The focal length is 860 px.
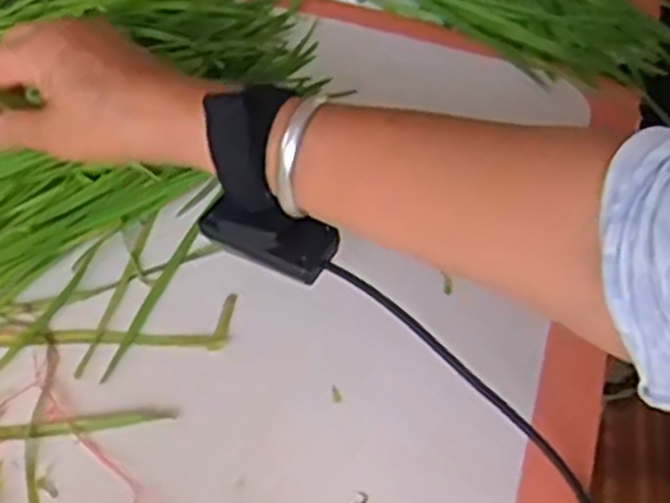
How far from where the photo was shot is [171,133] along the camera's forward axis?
40.6 centimetres

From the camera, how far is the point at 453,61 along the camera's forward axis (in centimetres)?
70.3

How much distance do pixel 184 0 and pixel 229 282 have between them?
0.249 meters

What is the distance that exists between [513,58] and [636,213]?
0.405 meters

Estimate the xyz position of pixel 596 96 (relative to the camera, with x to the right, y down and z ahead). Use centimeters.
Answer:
(21.2, -12.6, 68.2)

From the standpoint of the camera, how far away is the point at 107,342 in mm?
482

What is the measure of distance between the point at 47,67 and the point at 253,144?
0.358 feet

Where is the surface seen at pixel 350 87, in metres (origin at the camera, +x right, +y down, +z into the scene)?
(0.012, -0.129, 0.666)

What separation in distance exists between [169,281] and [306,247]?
10.8cm

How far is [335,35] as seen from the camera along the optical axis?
697 millimetres

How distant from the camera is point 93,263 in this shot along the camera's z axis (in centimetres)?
51.7

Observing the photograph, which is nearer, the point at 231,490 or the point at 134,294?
the point at 231,490

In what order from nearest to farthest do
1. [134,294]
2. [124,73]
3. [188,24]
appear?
[124,73]
[134,294]
[188,24]

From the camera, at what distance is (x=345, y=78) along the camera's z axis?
0.667m

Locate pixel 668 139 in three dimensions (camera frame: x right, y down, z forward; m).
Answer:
(0.133, -0.045, 0.337)

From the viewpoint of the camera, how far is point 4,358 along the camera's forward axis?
0.470 meters

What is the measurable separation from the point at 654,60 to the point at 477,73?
0.546 ft

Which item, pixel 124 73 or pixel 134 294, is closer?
pixel 124 73

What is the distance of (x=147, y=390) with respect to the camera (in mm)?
468

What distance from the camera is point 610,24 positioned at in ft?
2.415

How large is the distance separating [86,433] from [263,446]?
0.291 ft

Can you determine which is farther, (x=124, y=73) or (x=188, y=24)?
(x=188, y=24)

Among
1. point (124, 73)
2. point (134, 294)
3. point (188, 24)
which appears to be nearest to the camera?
point (124, 73)
